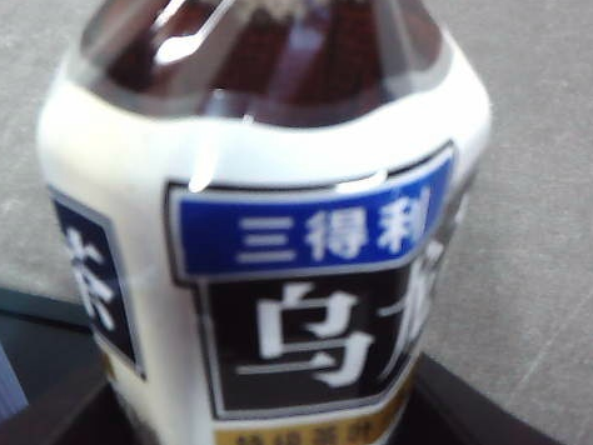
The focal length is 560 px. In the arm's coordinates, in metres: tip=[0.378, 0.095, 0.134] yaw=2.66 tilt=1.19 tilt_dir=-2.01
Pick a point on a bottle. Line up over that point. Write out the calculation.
Bottle: at (264, 125)
Going straight down, the gripper lands at: (263, 347)
Offset right in the image ≈ 0.006 m
Offset up in the image ≈ -0.023 m (measured parallel to the ground, though from here the point appears above the landing spot)
Image right, in the arm's axes = (cos(yaw), sin(yaw)) = (cos(2.66), sin(2.66)) = (-0.886, 0.463)
Image up, in the arm's axes = (-sin(yaw), cos(yaw)) = (-0.463, -0.886)
Move = offset right × image right + offset up × image up = 0.006 × (-0.886, 0.463) + (-0.023) × (-0.463, -0.886) = (0.005, 0.023) m
Target = tip + move = (0.378, 0.095) + (0.005, 0.023) = (0.383, 0.118) m
Length of the move = √(0.005² + 0.023²) = 0.024 m
Lined up before the move (within 0.02 m)? 0.024 ≥ 0.02, so no
